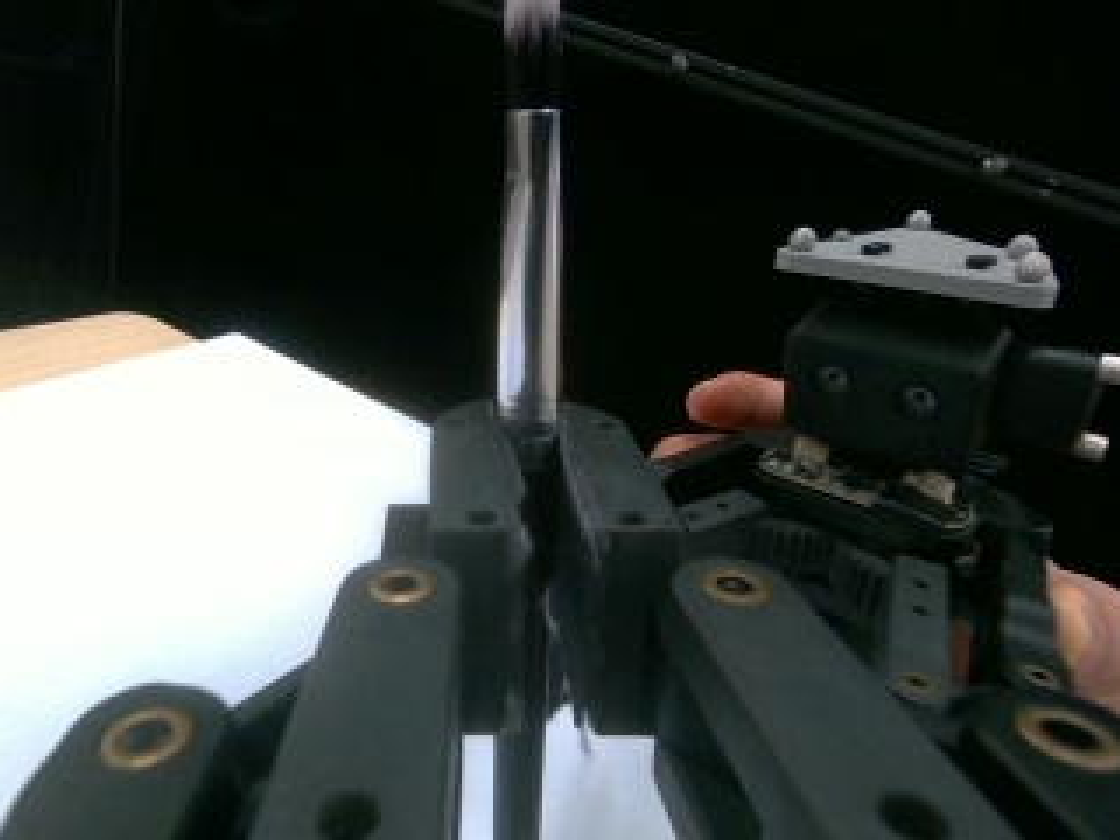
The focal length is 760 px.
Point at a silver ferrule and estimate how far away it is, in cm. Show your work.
Location: (530, 190)
Opposite edges: (526, 432), (534, 110)
Apparent span = √((534 − 526)² + (432 − 110)²) = 322 px
Physical span ≈ 4.1 cm
Distance from the camera = focal length × physical span / apparent span = 760 × 4.1 / 322 = 9.7 cm
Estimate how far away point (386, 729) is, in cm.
5.4
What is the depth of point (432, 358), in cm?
126.7
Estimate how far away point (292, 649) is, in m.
0.316
